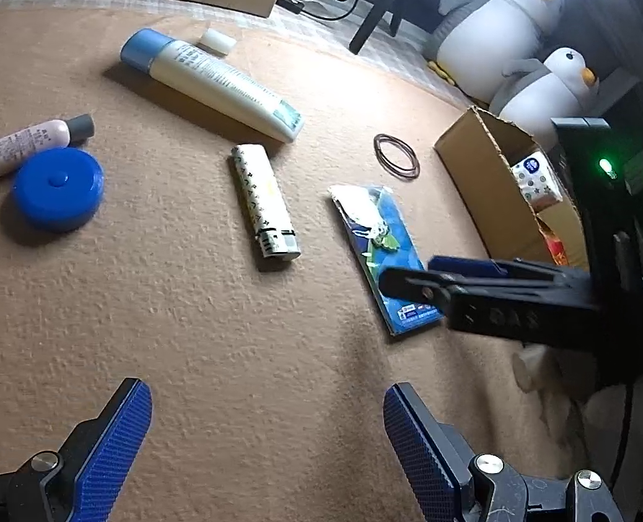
**Question:** Judging from the image, how far is the point at column 135, row 326 from the point at column 466, row 11 (meters)? Number only.
**Answer:** 0.683

**Question:** Work out whether the point at column 363, row 143 or the point at column 308, row 274 is the more distant one.
**Answer:** point at column 363, row 143

**Question:** What is the distance between the camera and the point at column 466, row 11 (meters)? Number only.
**Answer:** 0.523

**Question:** how far between the point at column 156, row 456 and the point at column 416, row 153
Measure in meters. Number only.
**Answer:** 0.365

**Question:** Please report the distance between the lens and the point at column 156, row 456. Measure in meters. Number only.
**Answer:** 0.147

**Question:** What is the distance between the camera and the point at column 251, row 495 (meters)? Number only.
**Answer:** 0.160

